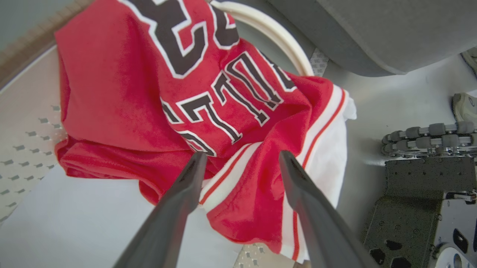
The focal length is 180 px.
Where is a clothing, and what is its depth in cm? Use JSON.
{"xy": [174, 91], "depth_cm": 12.7}
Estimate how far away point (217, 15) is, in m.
0.126
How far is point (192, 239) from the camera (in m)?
0.198
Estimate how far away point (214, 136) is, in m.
0.155
